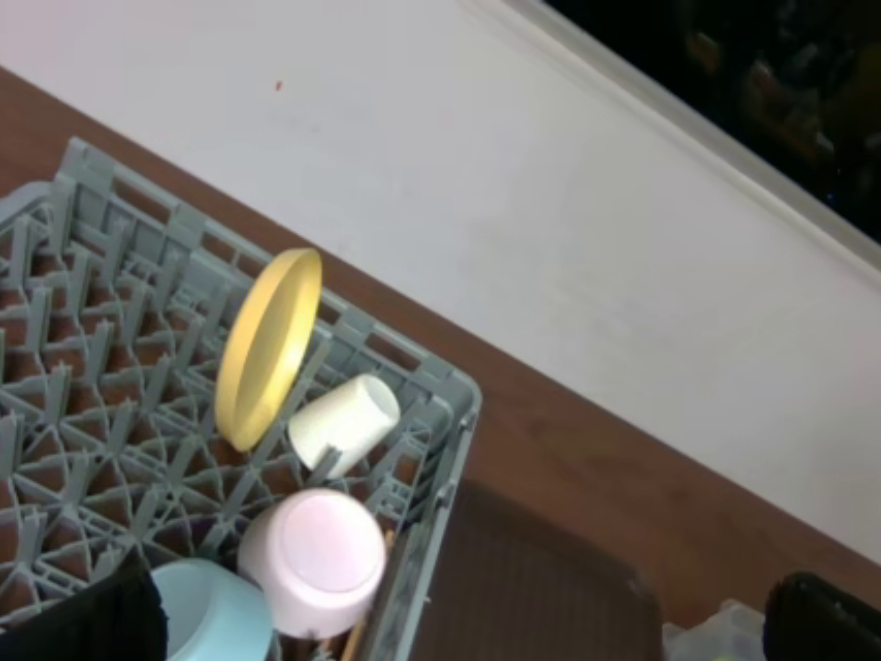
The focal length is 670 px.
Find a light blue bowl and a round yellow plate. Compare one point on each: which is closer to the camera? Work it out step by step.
Light blue bowl: pixel (213, 606), depth ≈ 43.0 cm
Round yellow plate: pixel (277, 312), depth ≈ 55.5 cm
Comparison: 43.0 < 55.5
Closer to the camera: light blue bowl
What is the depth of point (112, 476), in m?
0.554
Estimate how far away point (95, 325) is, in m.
0.638
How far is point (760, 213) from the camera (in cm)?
72.9
